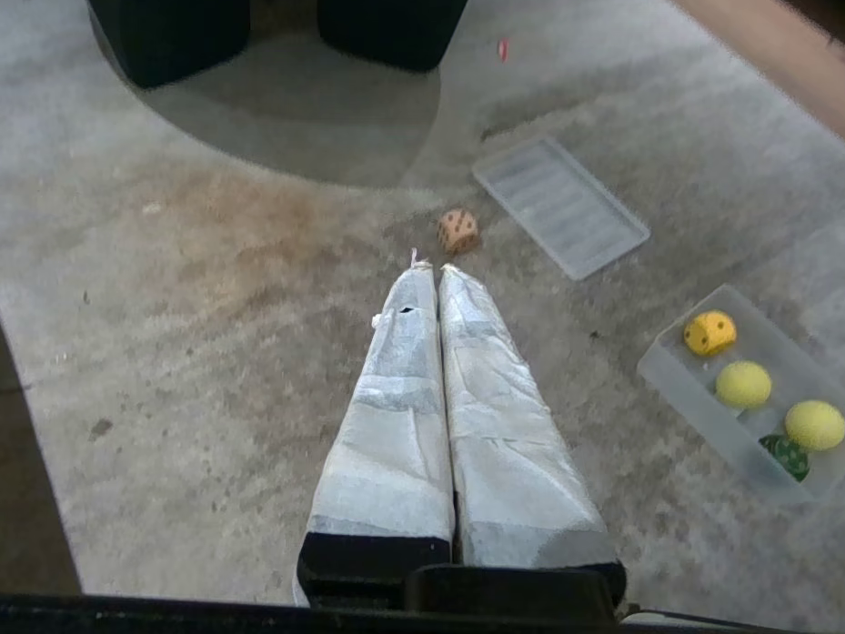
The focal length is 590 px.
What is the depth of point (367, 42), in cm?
110.8
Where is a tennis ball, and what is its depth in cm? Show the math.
Location: (744, 380)
Opposite edges: (744, 361), (744, 408)
Size in pixels = 408 − 361 = 47 px
True size ≈ 6.5 cm
Depth = focal length × true size / size in pixels = 590 × 6.5 / 47 = 81.6 cm
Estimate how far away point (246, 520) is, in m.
0.686
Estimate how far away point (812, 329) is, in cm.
93.4
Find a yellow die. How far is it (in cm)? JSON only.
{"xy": [711, 335], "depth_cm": 83.8}
